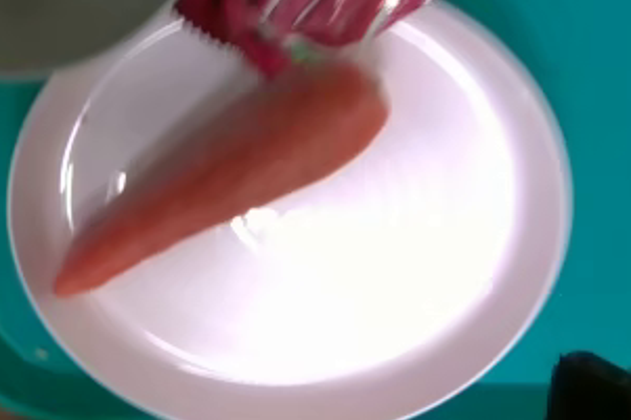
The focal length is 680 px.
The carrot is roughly 3.1 cm across.
